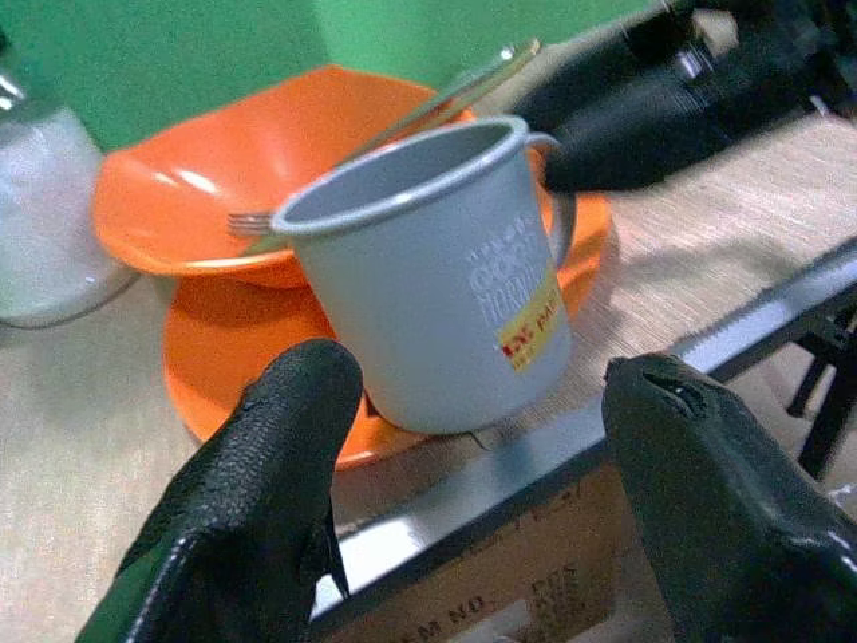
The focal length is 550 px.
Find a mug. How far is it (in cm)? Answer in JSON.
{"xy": [421, 244], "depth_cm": 13.3}
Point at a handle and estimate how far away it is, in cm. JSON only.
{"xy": [537, 139], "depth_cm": 15.4}
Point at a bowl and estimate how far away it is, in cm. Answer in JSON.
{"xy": [168, 190], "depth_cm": 28.7}
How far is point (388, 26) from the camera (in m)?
0.399
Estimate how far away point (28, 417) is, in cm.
25.3
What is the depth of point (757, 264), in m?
0.227
